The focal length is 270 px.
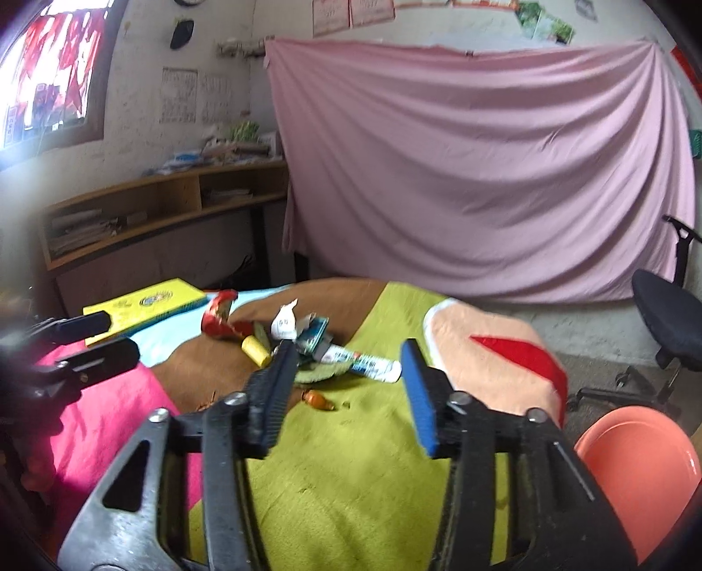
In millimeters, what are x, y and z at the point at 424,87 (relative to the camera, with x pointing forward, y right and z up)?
(768, 283, 695)

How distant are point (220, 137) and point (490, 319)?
4.121ft

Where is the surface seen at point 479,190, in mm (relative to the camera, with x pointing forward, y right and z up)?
(832, 472, 314)

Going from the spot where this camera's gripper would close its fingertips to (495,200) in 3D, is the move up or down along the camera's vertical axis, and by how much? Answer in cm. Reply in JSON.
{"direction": "up", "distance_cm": 31.3}

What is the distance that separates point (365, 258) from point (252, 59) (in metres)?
1.293

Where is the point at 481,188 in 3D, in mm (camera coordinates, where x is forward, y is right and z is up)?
(827, 477, 320)

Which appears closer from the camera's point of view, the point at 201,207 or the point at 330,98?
the point at 201,207

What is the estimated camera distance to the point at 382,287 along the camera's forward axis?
0.348 metres

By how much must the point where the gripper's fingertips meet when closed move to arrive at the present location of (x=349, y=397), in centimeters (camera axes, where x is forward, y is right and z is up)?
(6.9, 0.2, -5.7)

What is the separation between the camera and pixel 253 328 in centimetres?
25.8

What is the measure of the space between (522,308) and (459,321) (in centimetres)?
90.5

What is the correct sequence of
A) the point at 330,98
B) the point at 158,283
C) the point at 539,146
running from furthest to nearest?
1. the point at 158,283
2. the point at 330,98
3. the point at 539,146

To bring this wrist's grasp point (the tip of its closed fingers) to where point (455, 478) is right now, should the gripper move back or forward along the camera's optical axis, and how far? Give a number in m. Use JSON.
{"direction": "back", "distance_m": 0.081}

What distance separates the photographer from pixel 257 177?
112.1 centimetres

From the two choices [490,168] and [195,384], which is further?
[490,168]

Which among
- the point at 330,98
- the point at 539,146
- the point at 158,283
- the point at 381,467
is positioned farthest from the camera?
the point at 158,283

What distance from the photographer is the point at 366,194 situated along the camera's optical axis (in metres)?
1.003

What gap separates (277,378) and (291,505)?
90 millimetres

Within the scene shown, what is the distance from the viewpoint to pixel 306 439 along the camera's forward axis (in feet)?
0.511

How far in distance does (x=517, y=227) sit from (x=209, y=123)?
1.414 meters

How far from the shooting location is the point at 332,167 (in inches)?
39.91

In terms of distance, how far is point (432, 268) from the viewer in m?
0.998

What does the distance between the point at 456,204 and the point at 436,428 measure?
95.3 cm

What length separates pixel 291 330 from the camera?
250 mm

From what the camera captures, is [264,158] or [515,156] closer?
[515,156]

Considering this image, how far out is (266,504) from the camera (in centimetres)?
10.5

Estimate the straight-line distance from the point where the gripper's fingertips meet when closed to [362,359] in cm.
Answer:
11.5
